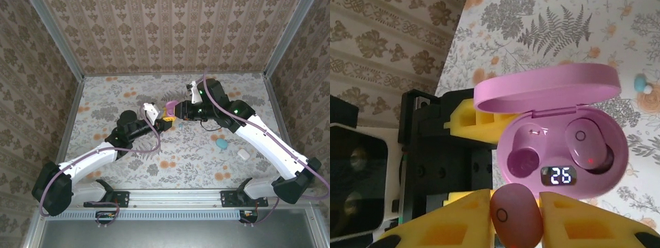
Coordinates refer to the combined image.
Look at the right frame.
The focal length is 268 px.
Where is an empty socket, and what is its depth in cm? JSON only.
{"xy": [521, 161], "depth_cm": 12.9}
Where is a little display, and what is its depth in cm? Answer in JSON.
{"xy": [558, 175], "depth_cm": 11.6}
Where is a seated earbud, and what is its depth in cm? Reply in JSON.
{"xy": [588, 144], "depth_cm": 10.9}
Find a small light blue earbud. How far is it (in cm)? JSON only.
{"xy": [641, 81], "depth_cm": 37.2}
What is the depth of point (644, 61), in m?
0.376
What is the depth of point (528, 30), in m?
0.529
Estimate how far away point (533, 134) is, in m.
0.129
